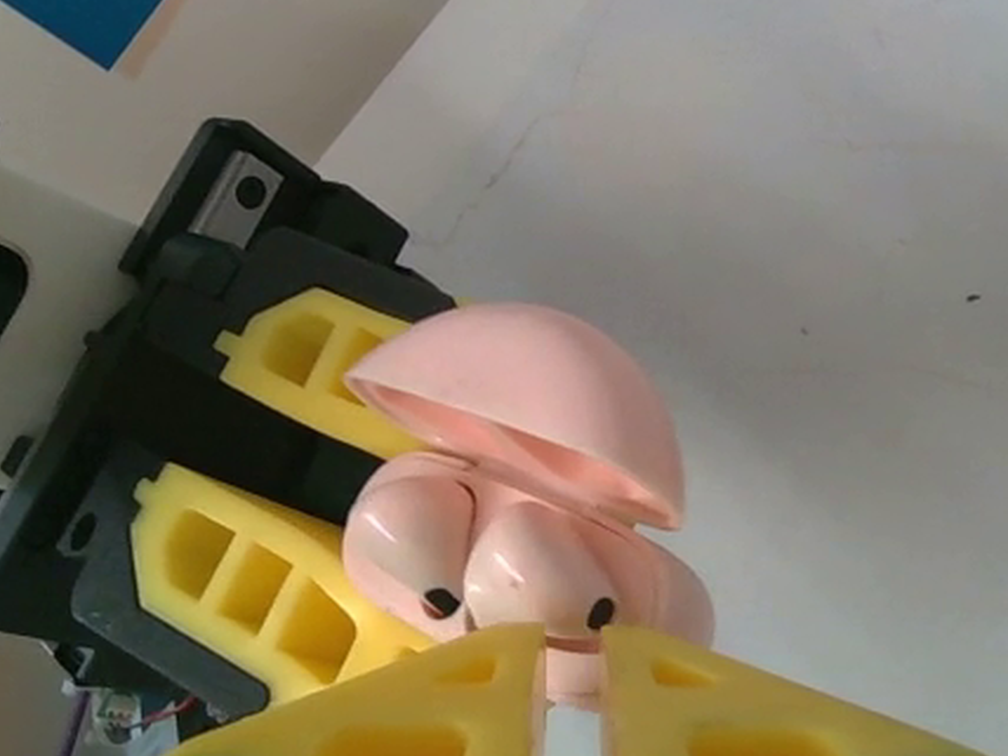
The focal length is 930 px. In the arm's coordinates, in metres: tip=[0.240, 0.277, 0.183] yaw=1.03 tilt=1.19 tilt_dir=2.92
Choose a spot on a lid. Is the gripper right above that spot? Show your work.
Lid: at (514, 387)
Where the gripper would land: (573, 666)
Offset right in the picture ≈ 0.003 m
Offset up in the picture ≈ 0.025 m
Picture right, in the arm's axes = (cos(yaw), sin(yaw)) = (cos(1.03), sin(1.03)) = (0.515, 0.857)
Picture up, in the arm's axes = (-sin(yaw), cos(yaw)) = (-0.857, 0.515)
Move = offset right × picture right + offset up × picture up = 0.003 × (0.515, 0.857) + 0.025 × (-0.857, 0.515) = (-0.020, 0.015) m
Goal = tip + move = (0.240, 0.277) + (-0.020, 0.015) = (0.220, 0.292) m
Length of the move = √((-0.020)² + 0.015²) = 0.025 m
Lined up (within 0.02 m)? 0.025 ≥ 0.02, so no
